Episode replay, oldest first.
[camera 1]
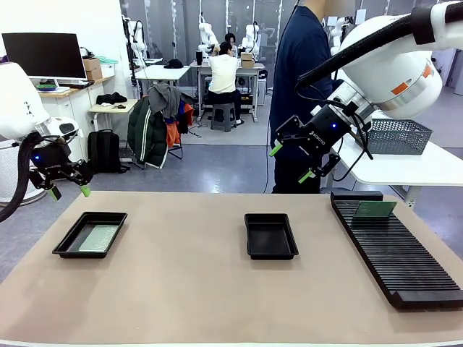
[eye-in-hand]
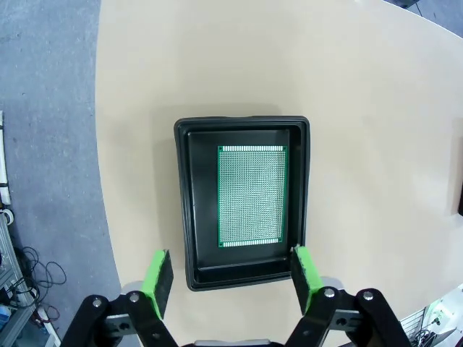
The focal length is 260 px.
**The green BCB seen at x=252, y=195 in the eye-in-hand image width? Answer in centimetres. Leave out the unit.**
7.9

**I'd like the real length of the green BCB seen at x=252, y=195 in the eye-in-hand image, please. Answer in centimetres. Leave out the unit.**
11.9

